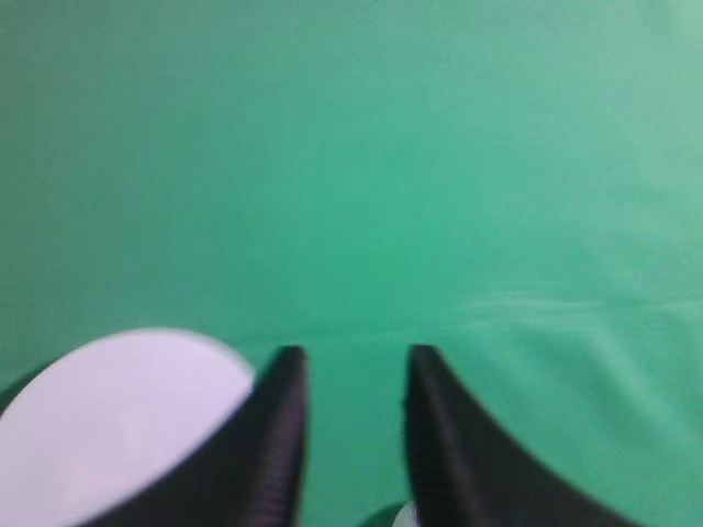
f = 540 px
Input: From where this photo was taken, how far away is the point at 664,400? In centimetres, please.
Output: About 29.8 centimetres.
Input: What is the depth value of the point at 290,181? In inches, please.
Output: About 10.1 inches.
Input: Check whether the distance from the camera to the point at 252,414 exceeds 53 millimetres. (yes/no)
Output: Yes.
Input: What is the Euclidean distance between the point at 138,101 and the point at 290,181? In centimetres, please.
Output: About 7.5 centimetres.
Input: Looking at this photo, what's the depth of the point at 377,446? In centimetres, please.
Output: About 26.6 centimetres.
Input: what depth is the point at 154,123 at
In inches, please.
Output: About 9.6 inches.
